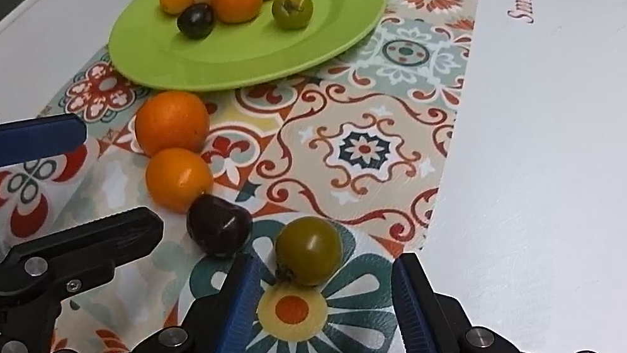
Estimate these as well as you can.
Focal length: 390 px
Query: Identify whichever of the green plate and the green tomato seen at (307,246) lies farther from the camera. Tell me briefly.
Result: The green plate is farther.
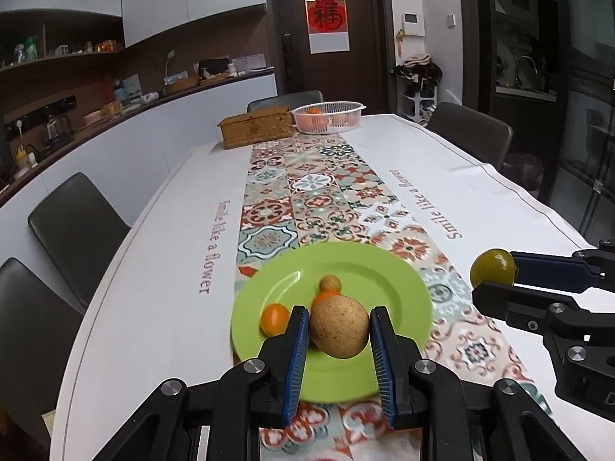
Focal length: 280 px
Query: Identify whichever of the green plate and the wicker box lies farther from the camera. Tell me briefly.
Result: The wicker box is farther.
